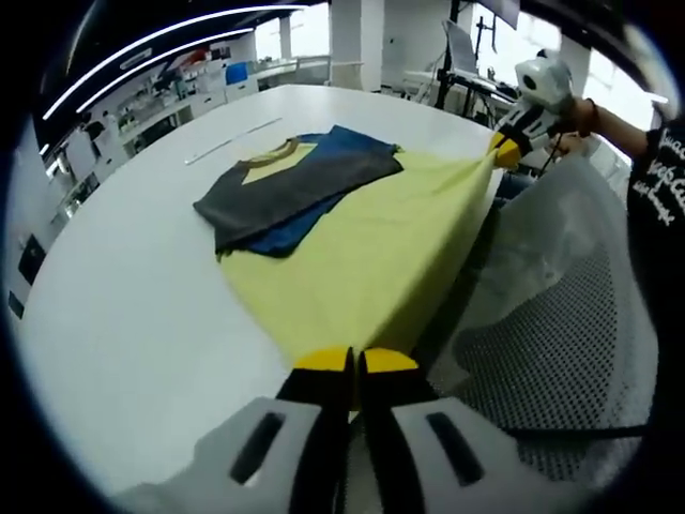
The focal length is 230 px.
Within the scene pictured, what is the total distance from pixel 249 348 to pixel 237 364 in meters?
0.02

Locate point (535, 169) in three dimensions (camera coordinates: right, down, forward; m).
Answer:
(1.457, -0.665, 1.272)

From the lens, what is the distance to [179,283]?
8.42 inches

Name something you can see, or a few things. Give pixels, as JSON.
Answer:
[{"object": "table", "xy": [128, 289]}]

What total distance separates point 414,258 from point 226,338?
18.4 centimetres

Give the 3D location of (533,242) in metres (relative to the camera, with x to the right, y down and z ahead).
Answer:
(0.221, -0.013, 0.212)

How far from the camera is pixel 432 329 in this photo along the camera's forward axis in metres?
0.19

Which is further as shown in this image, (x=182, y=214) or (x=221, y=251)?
(x=182, y=214)

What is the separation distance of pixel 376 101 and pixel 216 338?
0.81 meters

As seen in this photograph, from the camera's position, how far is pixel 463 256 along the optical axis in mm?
220

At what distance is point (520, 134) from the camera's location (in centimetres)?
20.9

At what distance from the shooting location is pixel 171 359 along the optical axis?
15.7 cm

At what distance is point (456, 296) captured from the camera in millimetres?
209

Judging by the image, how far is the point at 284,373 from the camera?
0.16 meters

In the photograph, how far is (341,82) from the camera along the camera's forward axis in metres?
3.26

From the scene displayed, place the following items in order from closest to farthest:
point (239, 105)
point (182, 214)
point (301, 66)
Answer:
point (182, 214) → point (239, 105) → point (301, 66)

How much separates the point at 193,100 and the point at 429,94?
2.51m

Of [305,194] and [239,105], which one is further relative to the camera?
[239,105]
